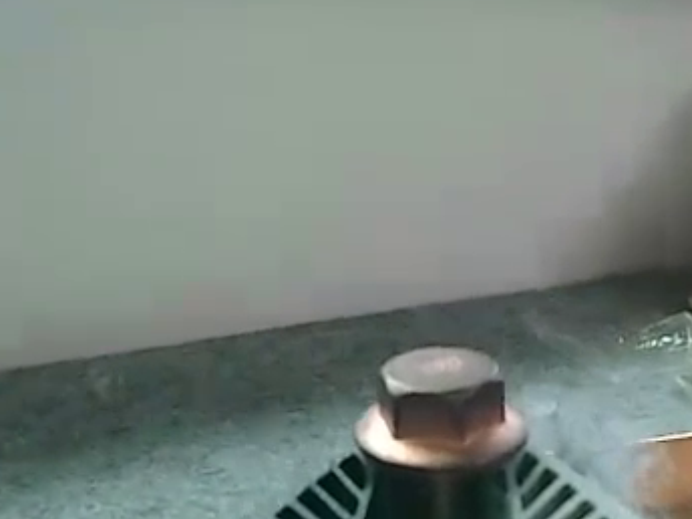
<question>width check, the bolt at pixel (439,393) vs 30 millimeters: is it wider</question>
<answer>nope</answer>
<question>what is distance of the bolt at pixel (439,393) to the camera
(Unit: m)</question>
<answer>0.104 meters</answer>
